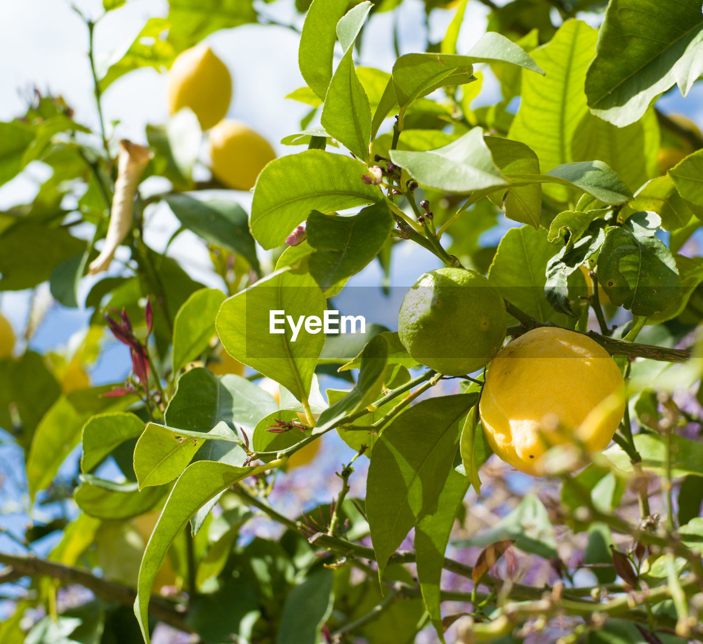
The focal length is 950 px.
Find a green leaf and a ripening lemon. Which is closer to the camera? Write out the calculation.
Green leaf: at (411, 469), depth ≈ 46.0 cm
Ripening lemon: at (550, 397), depth ≈ 40.4 cm
Depths: 40.4 < 46.0
Closer: ripening lemon
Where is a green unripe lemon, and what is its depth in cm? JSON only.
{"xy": [452, 321], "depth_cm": 41.8}
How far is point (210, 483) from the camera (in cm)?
42.8
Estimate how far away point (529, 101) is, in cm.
60.4
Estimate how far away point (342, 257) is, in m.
0.405
